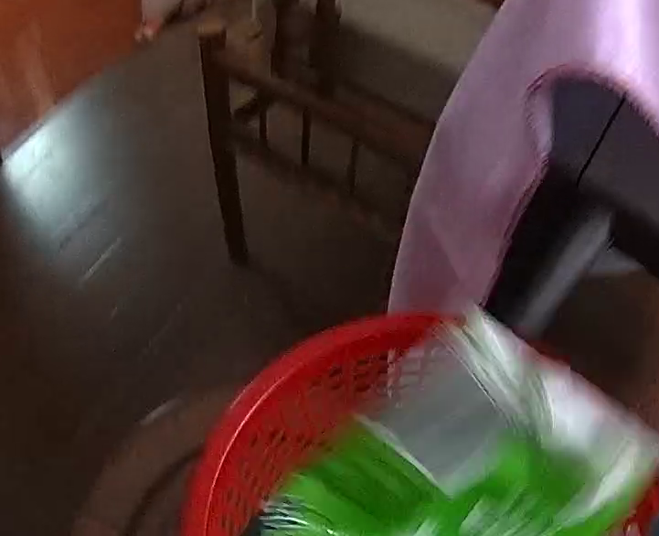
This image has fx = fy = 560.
depth to the wooden chair at (304, 59) (inches) = 22.1
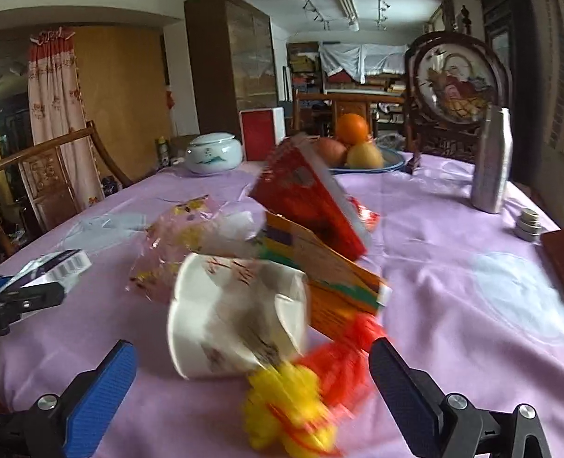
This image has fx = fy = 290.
depth to point (181, 267) (inches) = 7.5
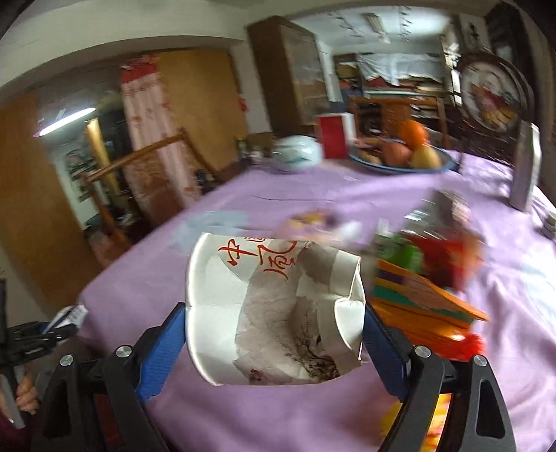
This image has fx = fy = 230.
depth to the crushed white paper cup at (273, 310) (inches) = 4.1
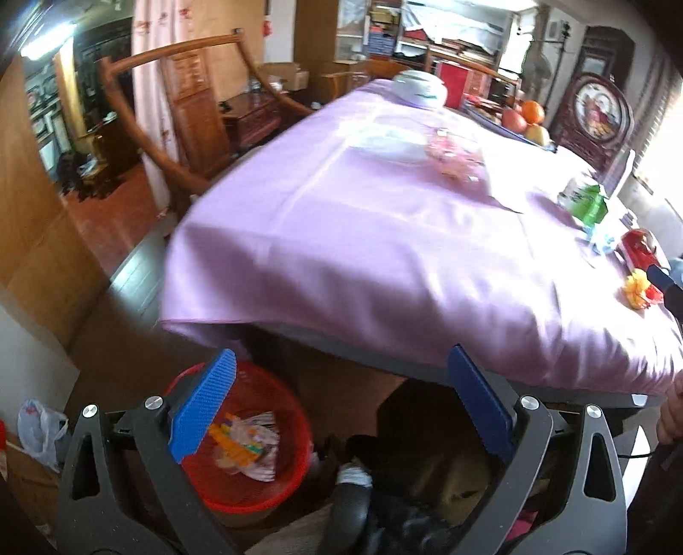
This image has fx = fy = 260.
depth to the wooden armchair at (179, 128) (inches) = 22.2
